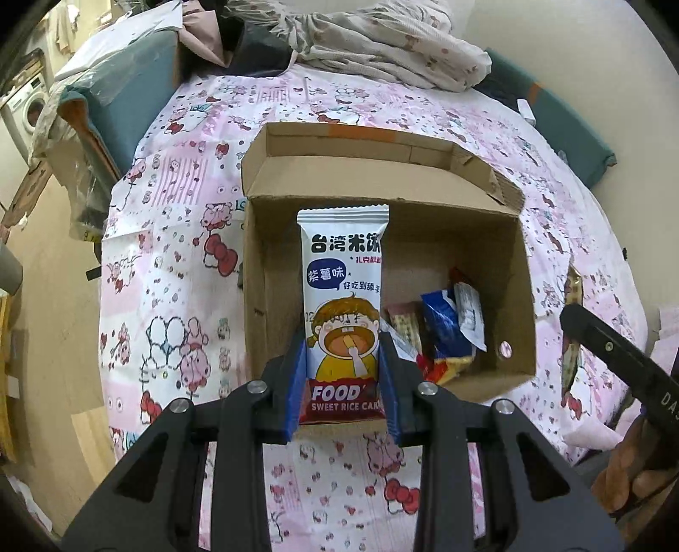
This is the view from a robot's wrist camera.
Seen from the camera, pixel (553,364) lies at a depth of 29.8cm.
The estimated depth of the cardboard box at (524,271) from the camera is 23.6cm.
From the lens, pixel (192,94) is about 48.2cm away.
Along the camera's viewing axis, the rice cake packet at (343,297) is 11.4cm out.
